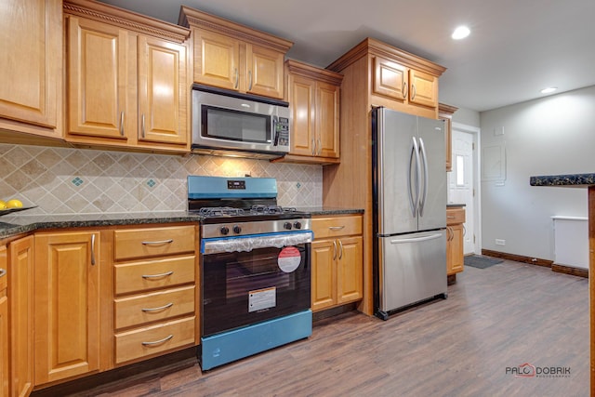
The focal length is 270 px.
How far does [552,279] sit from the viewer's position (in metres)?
3.49

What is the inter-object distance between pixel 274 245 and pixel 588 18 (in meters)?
3.17

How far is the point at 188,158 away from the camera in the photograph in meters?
2.36

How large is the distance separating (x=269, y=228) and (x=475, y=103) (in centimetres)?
435

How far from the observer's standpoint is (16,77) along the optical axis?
136 cm

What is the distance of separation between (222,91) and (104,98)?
78 cm

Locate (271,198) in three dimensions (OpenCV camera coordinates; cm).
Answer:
(-24, 0, 259)

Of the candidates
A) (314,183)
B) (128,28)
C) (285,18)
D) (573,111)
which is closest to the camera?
(128,28)

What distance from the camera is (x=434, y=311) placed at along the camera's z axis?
2561mm

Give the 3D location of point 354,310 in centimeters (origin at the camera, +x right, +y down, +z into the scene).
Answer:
(55, 108, 261)

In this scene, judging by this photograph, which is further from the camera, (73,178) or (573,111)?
(573,111)

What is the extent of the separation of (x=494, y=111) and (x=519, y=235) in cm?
214

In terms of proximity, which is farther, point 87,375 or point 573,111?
point 573,111

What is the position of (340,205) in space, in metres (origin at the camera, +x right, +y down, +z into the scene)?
(0.45, 0.08, 2.81)

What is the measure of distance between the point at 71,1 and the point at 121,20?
26cm

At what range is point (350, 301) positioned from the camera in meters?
2.46

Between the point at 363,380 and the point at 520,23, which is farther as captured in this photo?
the point at 520,23

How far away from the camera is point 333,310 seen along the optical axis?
251 centimetres

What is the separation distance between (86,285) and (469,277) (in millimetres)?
4058

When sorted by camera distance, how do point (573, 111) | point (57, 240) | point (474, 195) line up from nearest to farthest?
point (57, 240) → point (573, 111) → point (474, 195)

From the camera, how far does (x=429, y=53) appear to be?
2812 mm

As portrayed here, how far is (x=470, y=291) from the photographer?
308cm

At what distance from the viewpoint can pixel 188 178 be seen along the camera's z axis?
2.24m
